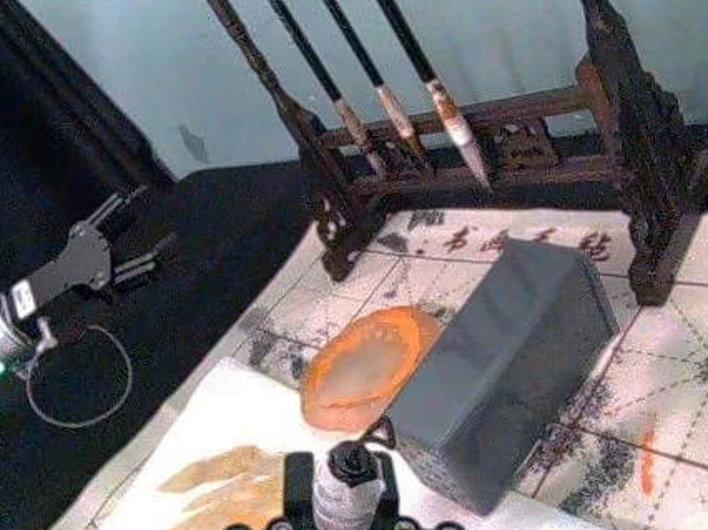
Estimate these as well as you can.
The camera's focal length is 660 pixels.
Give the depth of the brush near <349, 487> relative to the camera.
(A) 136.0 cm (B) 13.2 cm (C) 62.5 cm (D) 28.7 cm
(B)
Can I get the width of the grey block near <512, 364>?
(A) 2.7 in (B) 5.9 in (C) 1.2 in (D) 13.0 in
(A)
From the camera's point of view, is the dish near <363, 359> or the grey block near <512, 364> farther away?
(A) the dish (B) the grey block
(A)
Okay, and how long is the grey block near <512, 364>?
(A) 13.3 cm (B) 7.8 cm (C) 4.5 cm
(A)
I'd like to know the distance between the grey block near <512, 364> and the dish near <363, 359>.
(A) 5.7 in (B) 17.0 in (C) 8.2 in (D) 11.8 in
(A)
